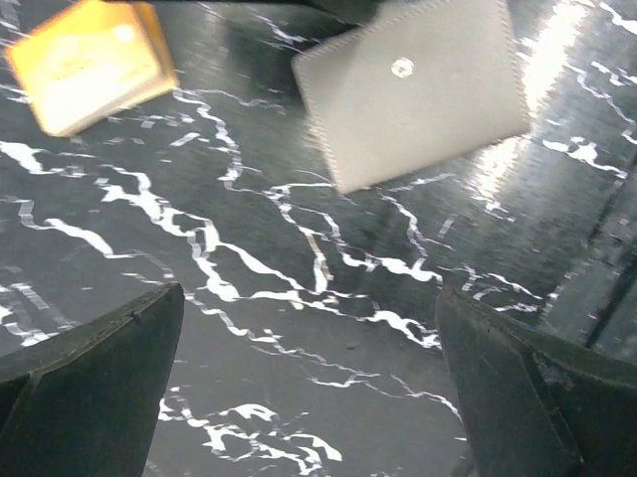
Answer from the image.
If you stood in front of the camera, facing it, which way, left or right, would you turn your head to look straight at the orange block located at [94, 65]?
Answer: right
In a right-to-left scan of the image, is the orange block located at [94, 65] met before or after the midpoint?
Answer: after
